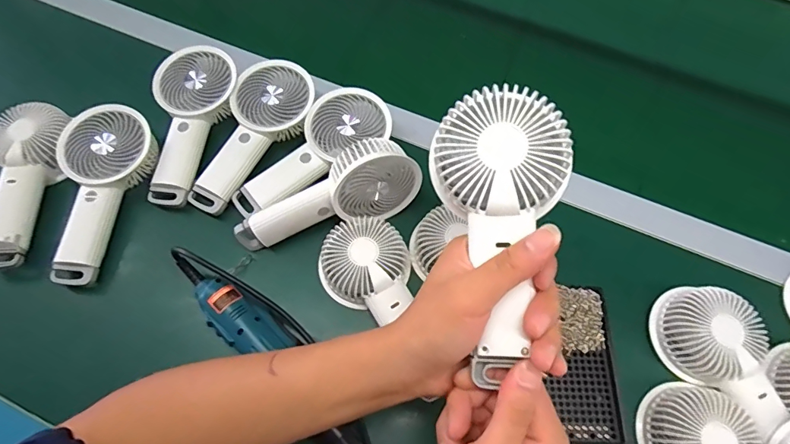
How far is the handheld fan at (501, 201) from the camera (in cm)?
27.4
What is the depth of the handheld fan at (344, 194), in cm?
44.0
